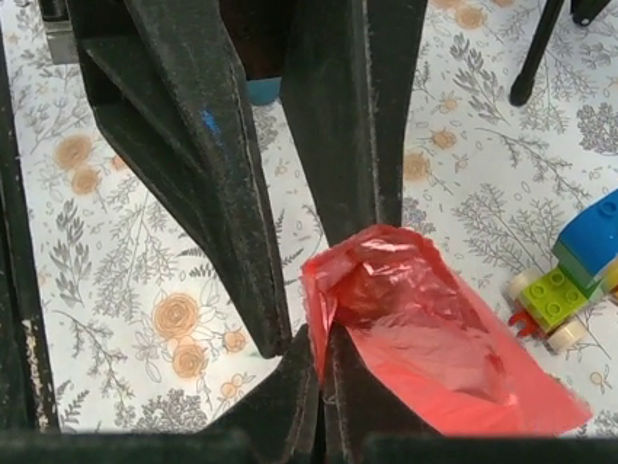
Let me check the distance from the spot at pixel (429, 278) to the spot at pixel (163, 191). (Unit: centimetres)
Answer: 6.6 centimeters
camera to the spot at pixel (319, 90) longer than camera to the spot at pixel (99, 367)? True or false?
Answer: False
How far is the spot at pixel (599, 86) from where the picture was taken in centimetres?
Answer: 50.4 centimeters
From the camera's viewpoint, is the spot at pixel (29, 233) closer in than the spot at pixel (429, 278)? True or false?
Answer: False
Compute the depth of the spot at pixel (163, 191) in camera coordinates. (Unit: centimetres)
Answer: 13.9 centimeters
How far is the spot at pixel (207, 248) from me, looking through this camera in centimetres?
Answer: 13.4 centimeters
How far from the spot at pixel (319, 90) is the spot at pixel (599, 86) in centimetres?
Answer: 45.8 centimeters
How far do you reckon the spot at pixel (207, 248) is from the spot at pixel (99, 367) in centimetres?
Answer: 38.4 centimeters
